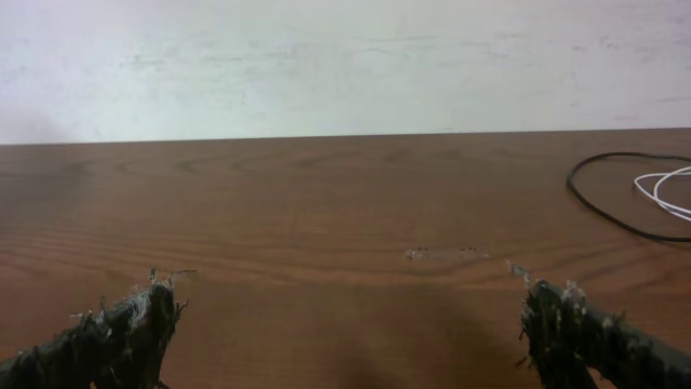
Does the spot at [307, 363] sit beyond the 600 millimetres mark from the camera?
no
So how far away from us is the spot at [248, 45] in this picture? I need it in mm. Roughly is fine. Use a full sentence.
The spot at [248, 45] sits 560 millimetres from the camera.
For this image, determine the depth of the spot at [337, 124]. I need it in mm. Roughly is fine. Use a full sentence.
The camera sees the spot at [337, 124] at a depth of 616 millimetres.
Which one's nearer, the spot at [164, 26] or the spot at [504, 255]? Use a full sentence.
Comparing the spot at [164, 26] with the spot at [504, 255], the nearer to the camera is the spot at [504, 255].
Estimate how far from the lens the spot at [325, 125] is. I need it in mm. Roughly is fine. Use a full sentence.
In this image, the depth of the spot at [325, 125] is roughly 620 millimetres.
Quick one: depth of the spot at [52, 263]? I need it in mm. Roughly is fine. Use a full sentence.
From the lens, the spot at [52, 263] is about 383 millimetres away.
